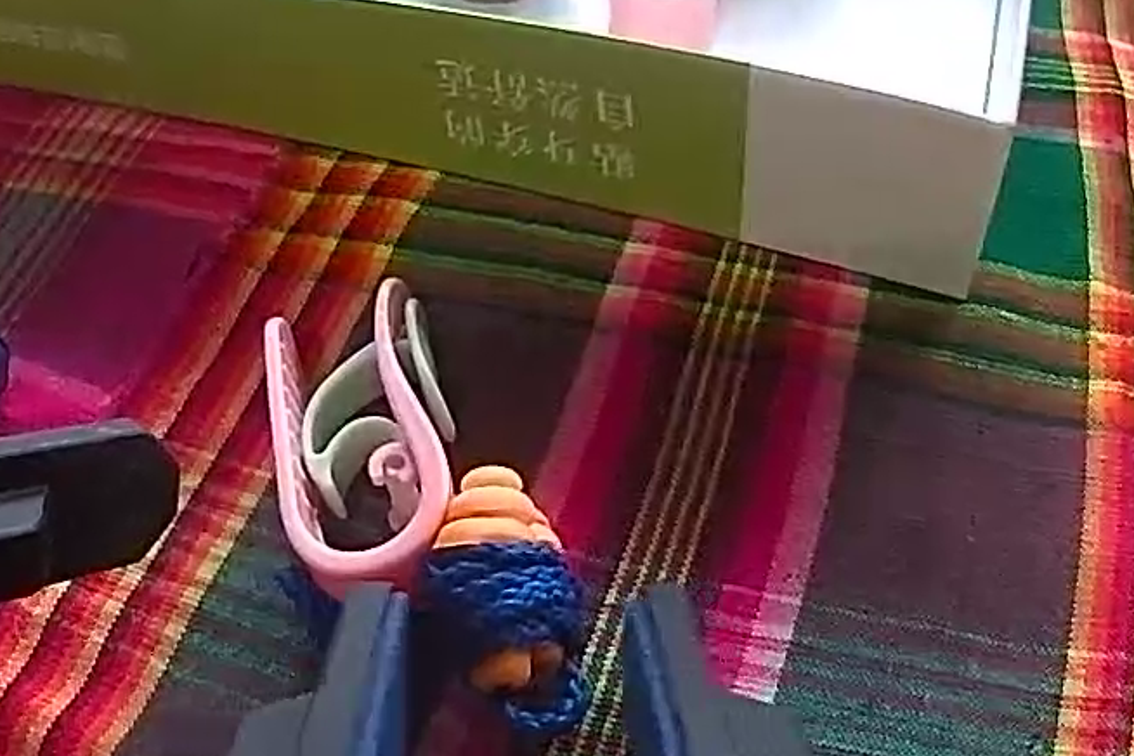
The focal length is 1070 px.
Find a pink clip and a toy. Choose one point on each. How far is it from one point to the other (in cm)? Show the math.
Pink clip: at (410, 467), depth ≈ 13.1 cm
Toy: at (488, 576), depth ≈ 11.8 cm
Gap across the image ≈ 1.5 cm
Depth gap = 13.1 - 11.8 = 1.3 cm
Total distance = sqrt(gap across the image^2 + depth gap^2) = sqrt(1.5^2 + 1.3^2) = 2.0 cm
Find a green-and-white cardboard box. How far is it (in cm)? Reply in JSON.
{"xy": [843, 122], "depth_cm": 14.1}
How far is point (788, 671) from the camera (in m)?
0.125
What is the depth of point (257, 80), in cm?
18.8
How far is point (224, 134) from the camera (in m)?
0.203
